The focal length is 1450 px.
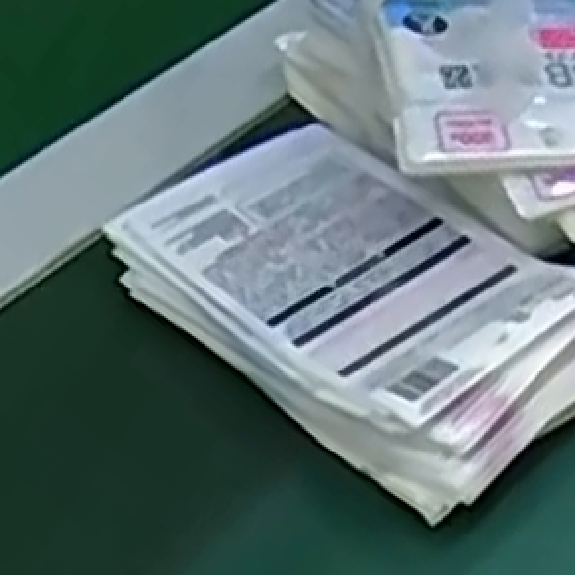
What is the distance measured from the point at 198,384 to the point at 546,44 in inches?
7.11

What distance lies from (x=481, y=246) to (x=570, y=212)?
36 mm

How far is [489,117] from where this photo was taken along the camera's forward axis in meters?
0.510

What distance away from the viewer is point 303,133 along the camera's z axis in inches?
22.81

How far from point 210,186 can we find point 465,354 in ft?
0.442

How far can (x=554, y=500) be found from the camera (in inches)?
18.93

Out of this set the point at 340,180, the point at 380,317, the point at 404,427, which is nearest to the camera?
the point at 404,427

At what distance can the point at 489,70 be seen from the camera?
0.522 metres

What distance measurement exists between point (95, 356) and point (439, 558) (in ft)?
0.453

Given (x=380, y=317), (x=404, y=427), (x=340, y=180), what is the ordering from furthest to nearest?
1. (x=340, y=180)
2. (x=380, y=317)
3. (x=404, y=427)

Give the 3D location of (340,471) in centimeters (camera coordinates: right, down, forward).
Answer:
(1.7, 6.0, 47.6)

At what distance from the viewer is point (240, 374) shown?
19.72 inches

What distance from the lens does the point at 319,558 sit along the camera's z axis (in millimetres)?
468

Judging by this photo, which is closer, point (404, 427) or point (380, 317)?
point (404, 427)

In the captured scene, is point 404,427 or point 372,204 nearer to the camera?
point 404,427

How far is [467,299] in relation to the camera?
50.0cm

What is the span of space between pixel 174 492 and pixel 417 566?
86 millimetres

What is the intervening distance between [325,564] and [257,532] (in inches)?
1.00

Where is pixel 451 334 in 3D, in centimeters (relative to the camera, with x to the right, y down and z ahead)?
(5.4, 1.5, 47.8)

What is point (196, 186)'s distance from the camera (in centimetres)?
55.1

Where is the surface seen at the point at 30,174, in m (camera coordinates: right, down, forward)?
(-0.103, -0.045, 0.575)

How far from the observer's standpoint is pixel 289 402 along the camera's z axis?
0.489 meters

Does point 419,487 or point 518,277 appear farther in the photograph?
point 518,277
